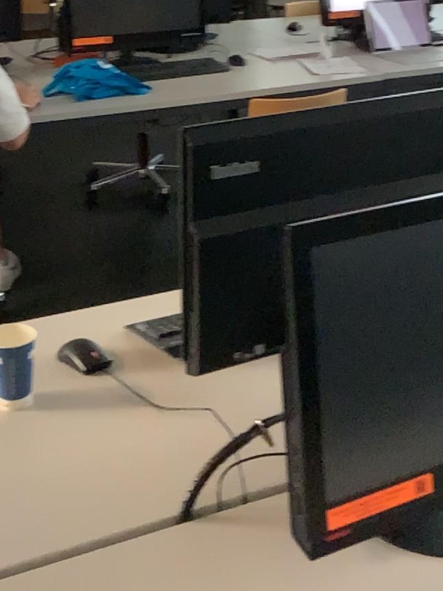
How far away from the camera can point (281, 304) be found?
1.21 meters

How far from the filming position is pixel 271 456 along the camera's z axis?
1608mm

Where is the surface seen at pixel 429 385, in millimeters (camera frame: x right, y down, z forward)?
(250, 107, 1322)

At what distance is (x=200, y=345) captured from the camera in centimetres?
168

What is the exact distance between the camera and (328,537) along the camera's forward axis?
131 cm

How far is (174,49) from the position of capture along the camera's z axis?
14.1ft

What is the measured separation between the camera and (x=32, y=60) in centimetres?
449

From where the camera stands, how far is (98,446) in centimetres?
165

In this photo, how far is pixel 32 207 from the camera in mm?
4795

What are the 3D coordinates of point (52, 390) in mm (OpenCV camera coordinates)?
(-273, 152, 1797)

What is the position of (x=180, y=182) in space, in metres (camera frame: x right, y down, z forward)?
(-0.06, -0.16, 1.55)

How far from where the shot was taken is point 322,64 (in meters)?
4.23
